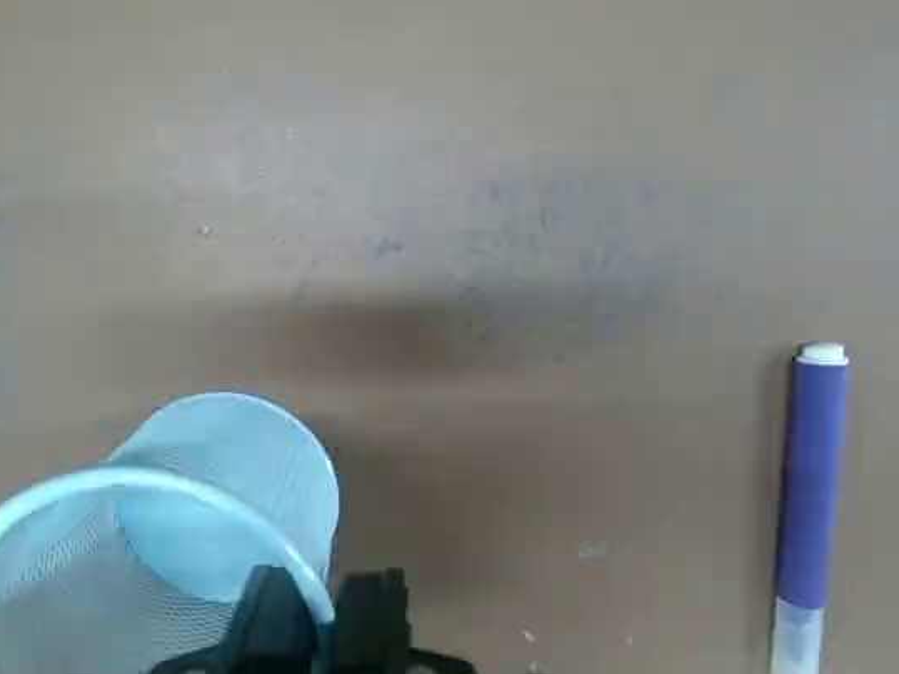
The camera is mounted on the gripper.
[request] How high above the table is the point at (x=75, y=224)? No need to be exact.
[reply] 0.00 meters
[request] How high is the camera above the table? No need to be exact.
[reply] 0.22 meters
